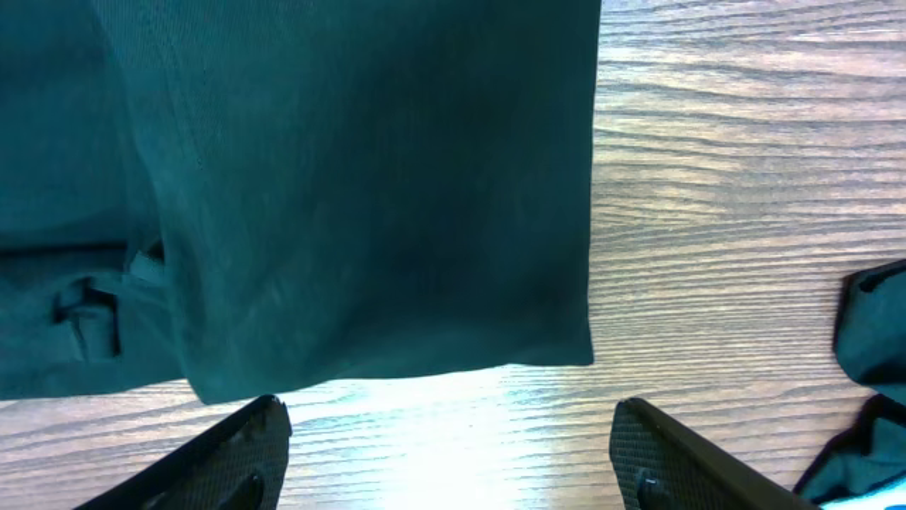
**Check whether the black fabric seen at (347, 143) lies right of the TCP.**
no

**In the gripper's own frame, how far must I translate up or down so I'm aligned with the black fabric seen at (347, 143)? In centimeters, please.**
up 3.5 cm

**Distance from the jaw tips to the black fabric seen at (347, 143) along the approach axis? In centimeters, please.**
11.1 cm

